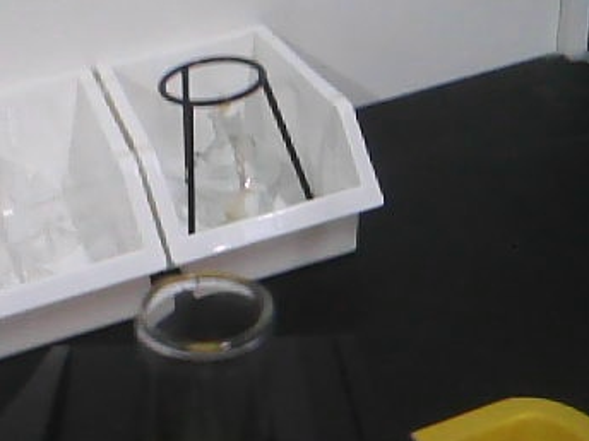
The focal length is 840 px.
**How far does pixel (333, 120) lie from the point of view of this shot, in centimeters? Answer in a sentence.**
From the viewpoint of this photo, pixel (333, 120) is 61.2 cm away.

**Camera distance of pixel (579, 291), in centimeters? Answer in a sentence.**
The distance between the lens and pixel (579, 291) is 59.3 cm.

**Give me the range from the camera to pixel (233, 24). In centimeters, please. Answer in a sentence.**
In this image, the depth of pixel (233, 24) is roughly 73.7 cm.

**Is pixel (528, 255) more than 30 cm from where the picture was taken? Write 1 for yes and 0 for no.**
1

